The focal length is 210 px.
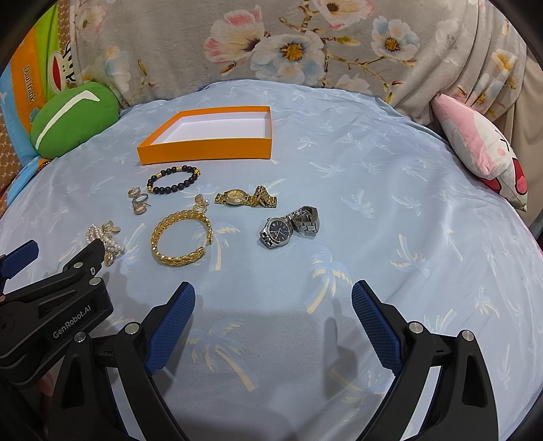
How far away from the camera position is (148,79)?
0.470 meters

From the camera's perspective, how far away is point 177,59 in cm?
44.1

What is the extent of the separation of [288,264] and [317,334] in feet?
0.200

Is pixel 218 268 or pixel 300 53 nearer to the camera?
pixel 218 268

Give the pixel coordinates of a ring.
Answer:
(138, 202)

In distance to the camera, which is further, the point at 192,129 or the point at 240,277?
the point at 192,129

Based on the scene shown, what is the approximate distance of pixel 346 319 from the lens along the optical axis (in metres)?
0.131

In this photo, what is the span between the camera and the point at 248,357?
0.365ft

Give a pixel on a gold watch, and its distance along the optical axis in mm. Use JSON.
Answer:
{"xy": [244, 197], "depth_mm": 212}

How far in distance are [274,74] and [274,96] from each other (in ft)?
0.416

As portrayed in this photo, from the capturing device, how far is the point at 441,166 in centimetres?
35.6

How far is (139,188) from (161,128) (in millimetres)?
169

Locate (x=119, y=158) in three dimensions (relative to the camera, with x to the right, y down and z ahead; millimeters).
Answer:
(-287, -130, 302)

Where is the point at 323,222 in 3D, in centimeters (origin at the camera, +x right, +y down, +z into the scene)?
(4.9, -0.5, 20.0)

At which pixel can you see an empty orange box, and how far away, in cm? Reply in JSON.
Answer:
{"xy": [207, 149], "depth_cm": 27.1}

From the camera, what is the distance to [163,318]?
7.6 cm

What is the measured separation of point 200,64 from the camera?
47.4cm

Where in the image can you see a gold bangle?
(182, 237)

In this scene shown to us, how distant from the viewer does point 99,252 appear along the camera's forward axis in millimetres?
118

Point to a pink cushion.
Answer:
(485, 146)

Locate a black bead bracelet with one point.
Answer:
(173, 180)

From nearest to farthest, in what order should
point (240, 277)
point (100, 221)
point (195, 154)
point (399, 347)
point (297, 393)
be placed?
point (399, 347)
point (297, 393)
point (240, 277)
point (100, 221)
point (195, 154)

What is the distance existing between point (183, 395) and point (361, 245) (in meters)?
0.184
